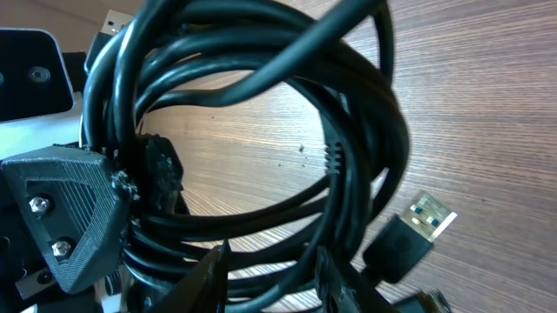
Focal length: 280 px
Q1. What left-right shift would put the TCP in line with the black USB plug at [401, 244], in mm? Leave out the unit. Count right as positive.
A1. +45

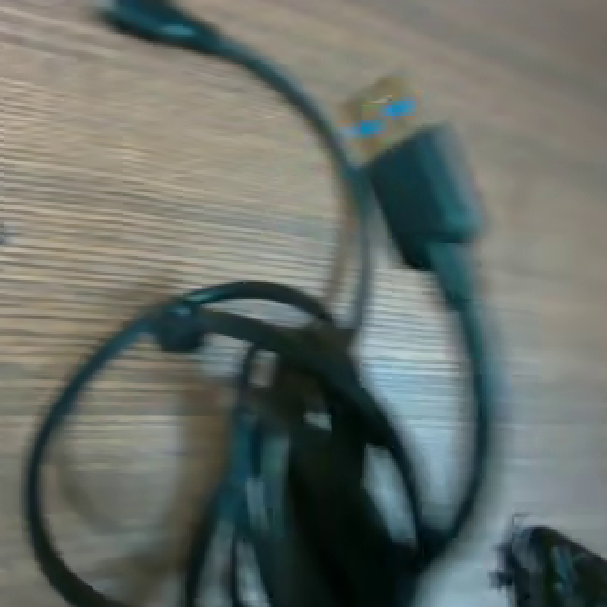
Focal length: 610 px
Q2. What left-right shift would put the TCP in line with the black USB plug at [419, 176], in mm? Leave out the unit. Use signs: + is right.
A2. +30

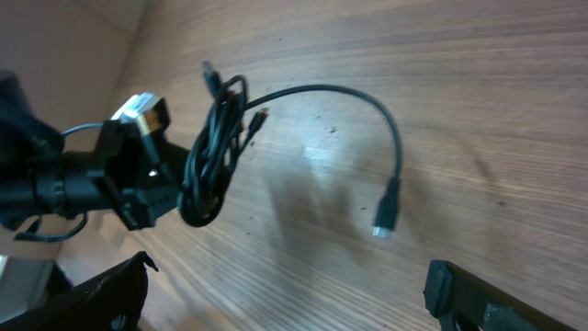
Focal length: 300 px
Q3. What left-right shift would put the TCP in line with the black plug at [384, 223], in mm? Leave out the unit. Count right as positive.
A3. +95

